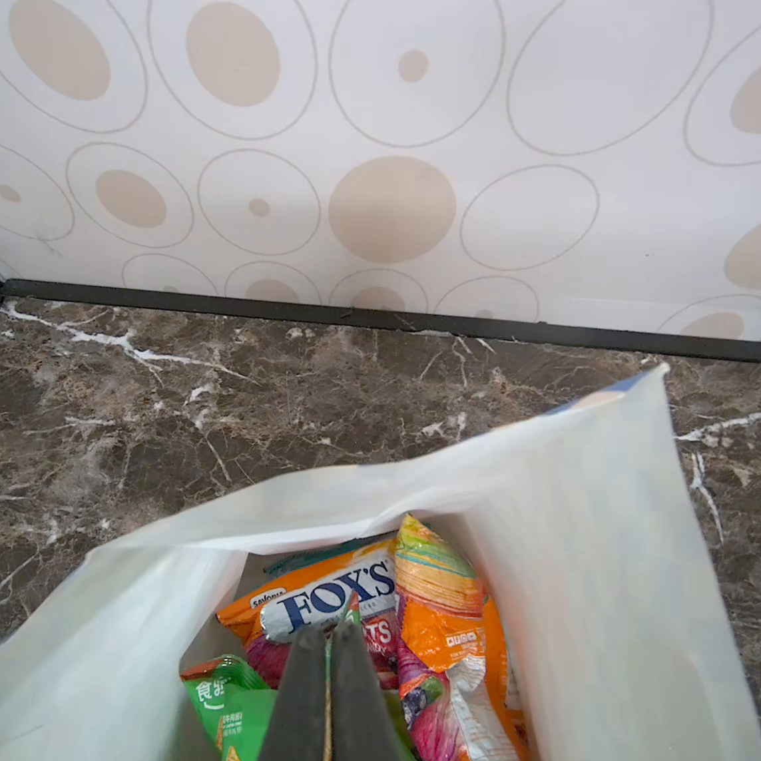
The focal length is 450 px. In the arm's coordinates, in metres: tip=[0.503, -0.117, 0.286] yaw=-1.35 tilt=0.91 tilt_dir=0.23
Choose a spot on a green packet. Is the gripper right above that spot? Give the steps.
Green packet: at (234, 700)
Where the gripper would land: (320, 637)
Error right in the image ≈ -0.041 m
Error up in the image ≈ -0.024 m
Image right, in the arm's axes = (cos(yaw), sin(yaw)) = (cos(-1.35), sin(-1.35)) = (0.219, -0.976)
Image up, in the arm's axes = (-sin(yaw), cos(yaw)) = (0.976, 0.219)
Move = error right * image right + error up * image up = -0.041 * (0.219, -0.976) + (-0.024) * (0.976, 0.219) = (-0.032, 0.035) m
New position = tip + move = (0.503, -0.117) + (-0.032, 0.035) = (0.471, -0.082) m
Distance to move = sqrt((-0.032)^2 + 0.035^2) = 0.047 m
Lined up (within 0.02 m)? 0.047 >= 0.02, so no
